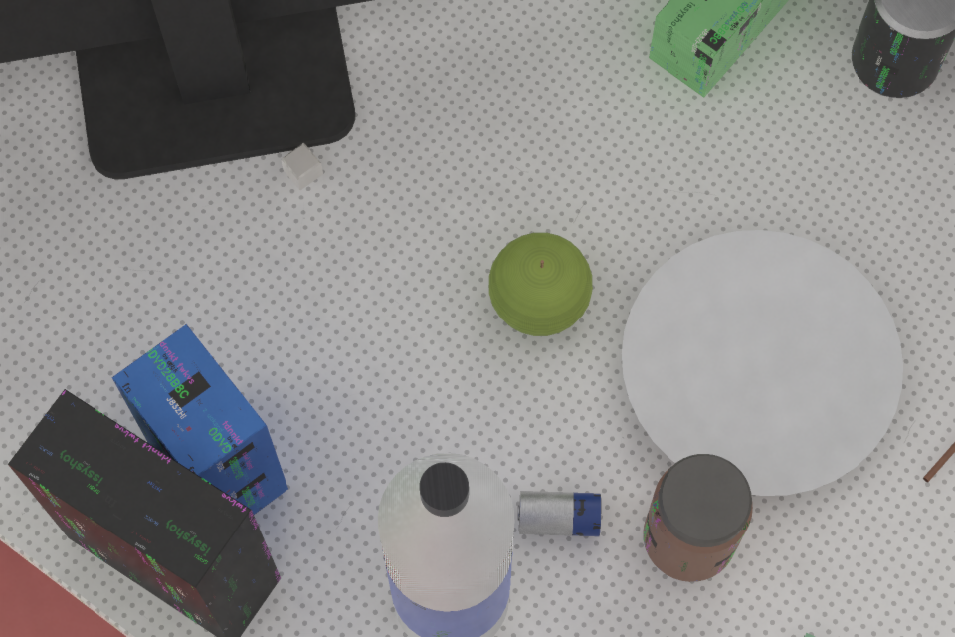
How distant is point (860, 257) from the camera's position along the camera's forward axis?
1562mm

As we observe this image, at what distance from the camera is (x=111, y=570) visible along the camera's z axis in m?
1.473

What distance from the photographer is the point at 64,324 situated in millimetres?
1543

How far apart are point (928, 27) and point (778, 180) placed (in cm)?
17.2

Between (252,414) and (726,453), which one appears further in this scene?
(726,453)

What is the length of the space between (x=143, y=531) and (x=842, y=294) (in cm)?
59.2

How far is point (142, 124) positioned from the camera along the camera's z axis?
1593mm

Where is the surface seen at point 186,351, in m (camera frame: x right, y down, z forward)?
(-0.203, 0.023, 1.358)

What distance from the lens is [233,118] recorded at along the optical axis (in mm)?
1594

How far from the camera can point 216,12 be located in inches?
58.01

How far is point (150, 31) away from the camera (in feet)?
5.030

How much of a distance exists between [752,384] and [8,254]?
603 mm

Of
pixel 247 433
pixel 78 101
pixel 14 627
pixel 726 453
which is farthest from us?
pixel 14 627

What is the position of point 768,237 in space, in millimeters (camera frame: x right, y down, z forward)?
(231, -64, 1544)

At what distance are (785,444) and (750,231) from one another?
17.3 cm

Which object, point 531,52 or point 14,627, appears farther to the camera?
point 14,627

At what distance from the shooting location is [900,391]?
1.498 metres
